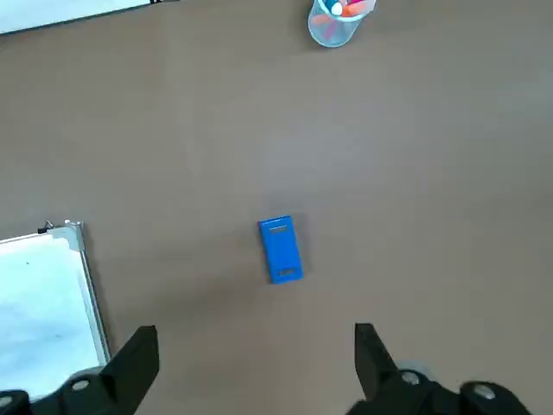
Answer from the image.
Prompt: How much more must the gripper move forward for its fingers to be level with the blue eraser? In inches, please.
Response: Roughly 15.6 inches ahead of the tips.

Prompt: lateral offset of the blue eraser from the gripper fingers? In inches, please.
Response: That's 0.3 inches to the right.

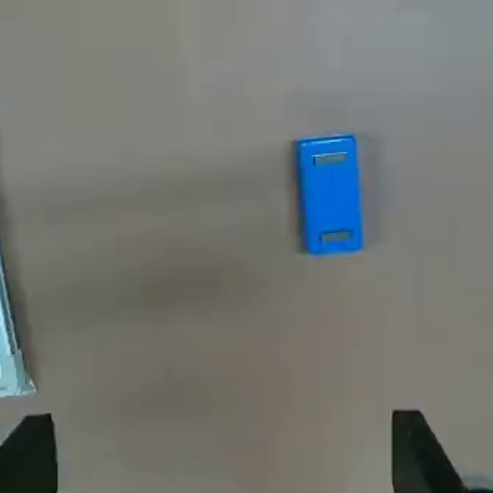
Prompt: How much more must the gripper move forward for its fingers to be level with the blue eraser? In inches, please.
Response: Roughly 14.5 inches ahead of the tips.

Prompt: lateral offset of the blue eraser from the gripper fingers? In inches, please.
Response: That's 2.7 inches to the right.

